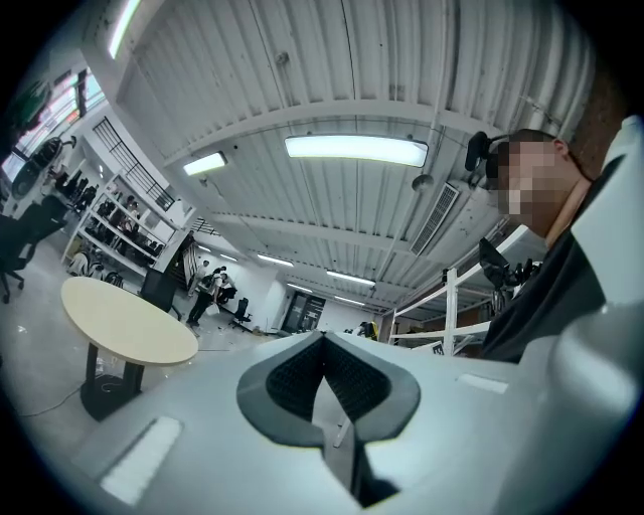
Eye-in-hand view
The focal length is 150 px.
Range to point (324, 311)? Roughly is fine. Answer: about 545 cm
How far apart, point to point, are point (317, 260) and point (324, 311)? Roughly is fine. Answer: about 224 cm
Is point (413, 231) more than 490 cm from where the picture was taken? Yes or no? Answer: no
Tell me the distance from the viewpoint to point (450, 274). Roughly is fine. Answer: about 119 cm
